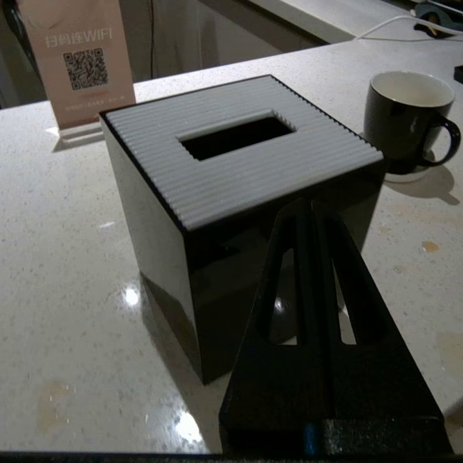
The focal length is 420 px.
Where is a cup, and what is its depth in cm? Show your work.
Position in the image: (395, 85)
Endpoints: (402, 71), (417, 170)
Size in the image = sqrt((417 - 402)^2 + (170 - 71)^2) = 100 px
Physical size ≈ 11.6 cm
Distance = focal length * physical size / size in the image = 420 * 11.6 / 100 = 48.7 cm
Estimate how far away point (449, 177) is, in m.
0.512
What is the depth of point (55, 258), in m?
0.369
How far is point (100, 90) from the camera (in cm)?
51.0
